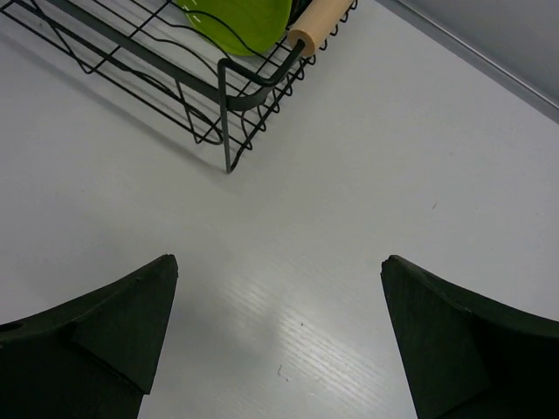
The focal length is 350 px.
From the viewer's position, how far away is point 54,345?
2.72 inches

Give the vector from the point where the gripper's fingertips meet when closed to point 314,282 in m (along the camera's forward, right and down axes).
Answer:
(0.195, 0.032, 0.047)

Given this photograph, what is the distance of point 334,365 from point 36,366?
299mm

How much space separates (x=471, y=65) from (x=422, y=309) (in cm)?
47.4

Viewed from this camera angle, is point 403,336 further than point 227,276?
No

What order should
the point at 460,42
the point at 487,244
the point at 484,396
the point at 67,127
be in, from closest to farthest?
the point at 484,396 < the point at 67,127 < the point at 487,244 < the point at 460,42

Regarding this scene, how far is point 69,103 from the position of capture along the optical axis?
1.166 feet

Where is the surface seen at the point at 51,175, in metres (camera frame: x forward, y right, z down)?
(0.331, -0.229, -0.038)

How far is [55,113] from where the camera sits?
1.148 ft

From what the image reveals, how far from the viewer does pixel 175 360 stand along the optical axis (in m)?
0.303

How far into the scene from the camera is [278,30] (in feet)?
1.169

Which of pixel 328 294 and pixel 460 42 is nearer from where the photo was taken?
pixel 328 294

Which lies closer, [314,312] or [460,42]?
[314,312]

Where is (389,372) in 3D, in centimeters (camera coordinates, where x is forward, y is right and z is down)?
(33.1, 10.0, 15.4)

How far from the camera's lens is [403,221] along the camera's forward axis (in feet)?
1.243

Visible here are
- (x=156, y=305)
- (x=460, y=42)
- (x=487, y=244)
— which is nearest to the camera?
(x=156, y=305)

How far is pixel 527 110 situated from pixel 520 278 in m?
0.233

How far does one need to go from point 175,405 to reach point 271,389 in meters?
0.084

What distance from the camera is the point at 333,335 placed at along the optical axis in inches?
13.06

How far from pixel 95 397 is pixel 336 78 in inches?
16.17

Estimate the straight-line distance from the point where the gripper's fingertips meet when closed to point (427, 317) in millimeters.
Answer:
65

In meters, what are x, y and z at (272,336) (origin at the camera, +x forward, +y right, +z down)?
(0.322, -0.013, 0.115)

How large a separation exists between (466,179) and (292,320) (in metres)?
0.267

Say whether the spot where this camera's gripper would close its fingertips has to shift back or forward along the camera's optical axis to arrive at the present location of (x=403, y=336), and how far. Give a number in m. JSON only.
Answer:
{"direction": "back", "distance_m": 0.024}

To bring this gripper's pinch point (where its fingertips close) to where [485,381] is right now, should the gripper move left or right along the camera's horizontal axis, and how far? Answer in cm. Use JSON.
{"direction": "right", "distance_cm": 4.7}

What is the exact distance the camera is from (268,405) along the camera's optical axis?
30.5cm

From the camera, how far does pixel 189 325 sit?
1.028 ft
